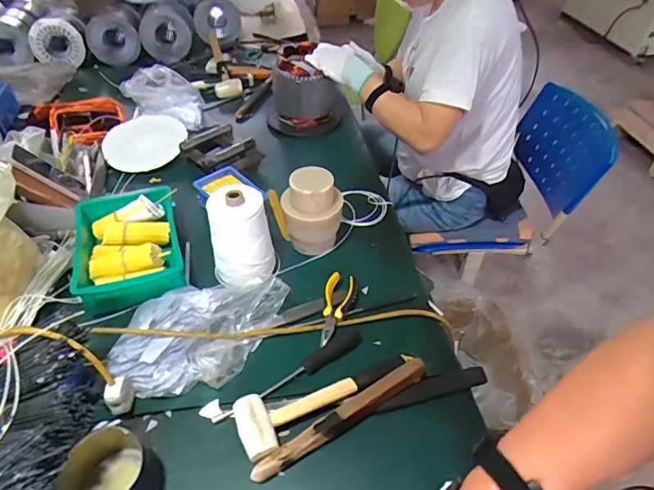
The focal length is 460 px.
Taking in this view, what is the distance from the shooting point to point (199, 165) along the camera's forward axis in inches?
42.67

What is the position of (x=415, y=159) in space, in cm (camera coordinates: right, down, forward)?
(26.0, -25.0, 134.4)

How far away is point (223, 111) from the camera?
55.30 inches

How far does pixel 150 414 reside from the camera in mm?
666

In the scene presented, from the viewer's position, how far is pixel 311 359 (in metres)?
0.710

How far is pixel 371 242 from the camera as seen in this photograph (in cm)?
93.9

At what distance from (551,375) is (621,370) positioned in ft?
4.773

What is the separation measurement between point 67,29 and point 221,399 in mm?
1432

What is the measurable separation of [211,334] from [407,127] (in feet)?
2.162

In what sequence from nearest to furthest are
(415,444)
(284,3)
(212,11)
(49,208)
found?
(415,444), (49,208), (212,11), (284,3)

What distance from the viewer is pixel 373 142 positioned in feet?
5.833

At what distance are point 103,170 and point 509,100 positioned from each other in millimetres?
1032

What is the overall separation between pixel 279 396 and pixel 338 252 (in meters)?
0.301

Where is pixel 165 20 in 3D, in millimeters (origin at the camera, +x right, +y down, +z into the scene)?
(-560, -776, 1593)

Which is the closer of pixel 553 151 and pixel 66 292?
pixel 66 292

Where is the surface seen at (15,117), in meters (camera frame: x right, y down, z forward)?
(-0.862, -0.352, 1.272)

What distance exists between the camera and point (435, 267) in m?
2.014

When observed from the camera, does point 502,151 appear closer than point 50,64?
Yes

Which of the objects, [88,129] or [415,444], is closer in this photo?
[415,444]

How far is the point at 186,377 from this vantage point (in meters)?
0.680

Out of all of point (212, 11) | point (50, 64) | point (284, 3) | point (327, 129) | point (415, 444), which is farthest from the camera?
point (284, 3)

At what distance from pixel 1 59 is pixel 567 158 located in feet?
6.310

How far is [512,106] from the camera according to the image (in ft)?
4.145
